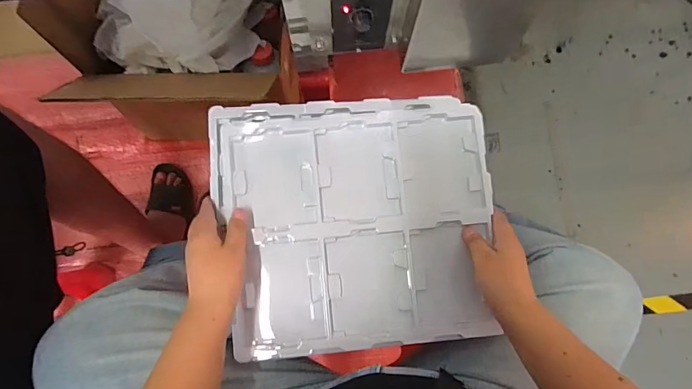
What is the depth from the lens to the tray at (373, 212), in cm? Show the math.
Edges: (210, 196), (492, 196)
Real span parallel to the image plane ≈ 33.8 cm
Span in the image = 492 - 210 = 282 px
Focal length ≈ 400 px
Distance from the camera = focal length × real span / span in the image = 400 × 33.8 / 282 = 47.9 cm
